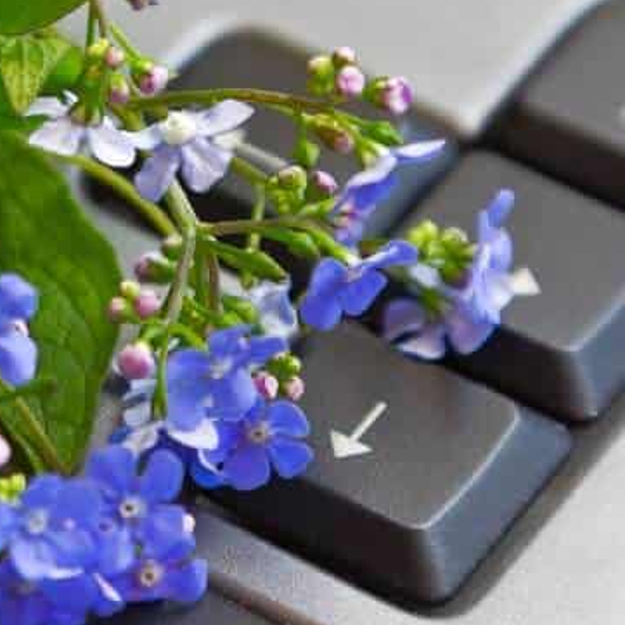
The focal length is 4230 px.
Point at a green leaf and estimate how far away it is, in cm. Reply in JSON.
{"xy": [40, 248], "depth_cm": 27.2}
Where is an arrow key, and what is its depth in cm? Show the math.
Location: (402, 470)
Edges: (215, 494), (568, 449)
Apparent size = √((568 − 215)² + (494 − 449)²) = 356 px
Real size ≈ 2.3 cm
Depth = focal length × real size ÷ apparent size = 4230 × 2.3 ÷ 356 = 27.3 cm
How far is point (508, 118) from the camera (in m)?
0.300
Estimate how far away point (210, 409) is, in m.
0.264
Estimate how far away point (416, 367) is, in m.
0.282
